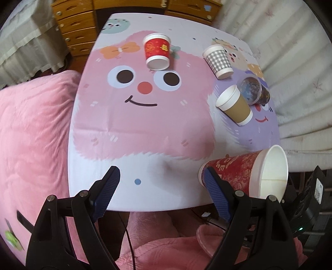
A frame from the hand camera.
Compute the depth of the table at (128,145) in camera coordinates. Measure in metres.
Approximately 0.264 metres.
Quick one: depth of the surface at (114,84) in metres?
Approximately 0.287 metres.
From the camera's viewpoint, is the small red cup at (157,51) closer in than the big red cup at (234,176)?
No.
Could you figure out which of the surface at (136,177) and the surface at (171,112) is farther away?
The surface at (171,112).
How far off is the checked cup at (220,60) from whoever took this picture in metres?
Approximately 0.296 metres.
Let me know the depth of the brown cup at (235,106). Measure in metres.
Approximately 0.267 metres.
depth of the surface at (162,32)
Measure in metres.
Approximately 0.359 metres.
